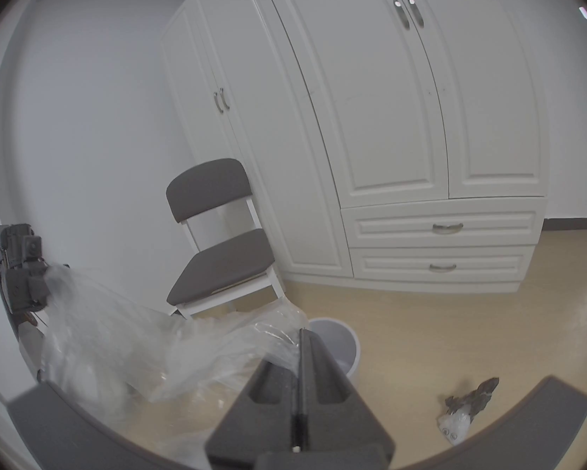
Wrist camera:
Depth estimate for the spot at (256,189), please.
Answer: 87.2 centimetres
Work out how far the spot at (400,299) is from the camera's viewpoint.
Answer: 73.5 centimetres
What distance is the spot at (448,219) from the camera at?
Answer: 51.2 centimetres
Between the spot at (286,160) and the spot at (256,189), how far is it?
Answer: 22.6 centimetres
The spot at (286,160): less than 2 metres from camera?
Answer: Yes
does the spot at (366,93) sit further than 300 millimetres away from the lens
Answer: Yes
